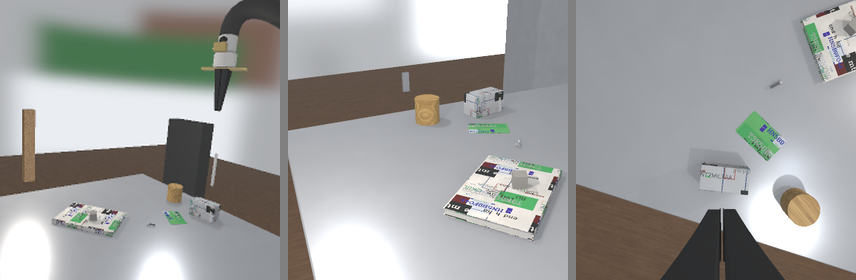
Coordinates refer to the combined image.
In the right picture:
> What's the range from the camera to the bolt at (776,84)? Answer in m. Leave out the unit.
0.498
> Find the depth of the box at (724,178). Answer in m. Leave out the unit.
0.458
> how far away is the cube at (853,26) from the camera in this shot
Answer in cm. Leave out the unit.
47.0
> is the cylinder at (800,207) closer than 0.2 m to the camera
Nope
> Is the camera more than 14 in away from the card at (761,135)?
Yep
